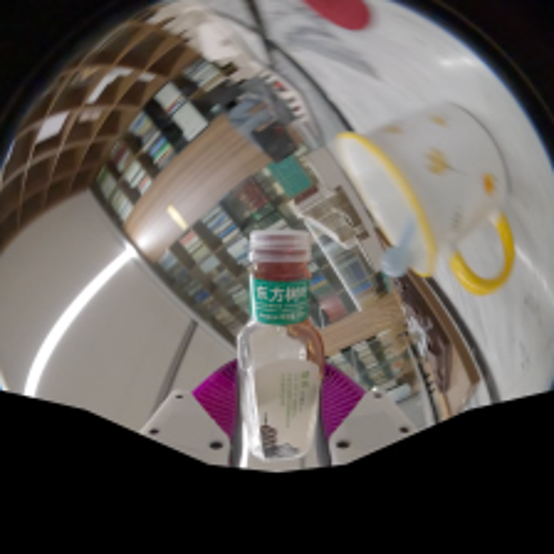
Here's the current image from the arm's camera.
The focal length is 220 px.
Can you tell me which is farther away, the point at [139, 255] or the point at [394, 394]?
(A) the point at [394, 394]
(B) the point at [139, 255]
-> (A) the point at [394, 394]
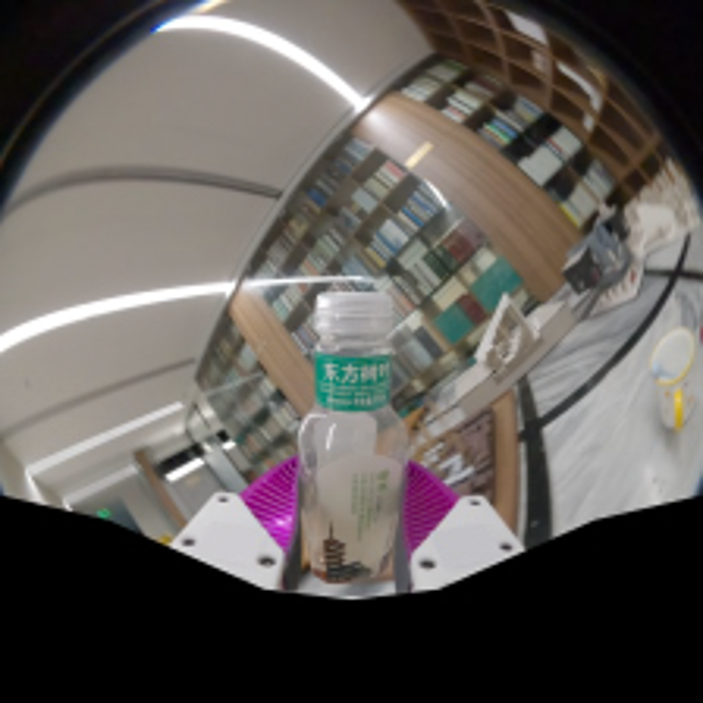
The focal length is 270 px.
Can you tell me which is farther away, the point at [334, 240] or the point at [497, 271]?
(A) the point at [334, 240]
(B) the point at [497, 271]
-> (A) the point at [334, 240]
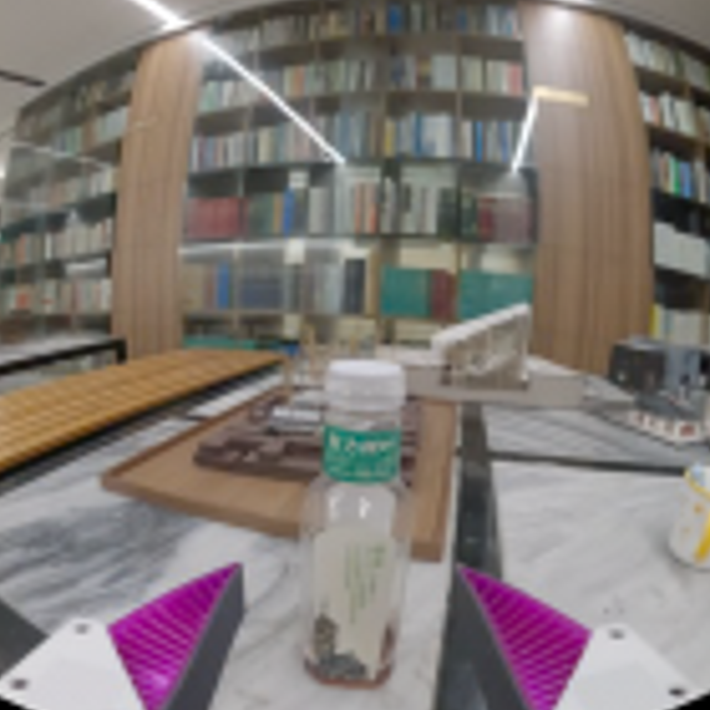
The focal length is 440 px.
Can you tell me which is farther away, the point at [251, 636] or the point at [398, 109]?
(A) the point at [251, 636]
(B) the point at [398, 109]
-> (B) the point at [398, 109]
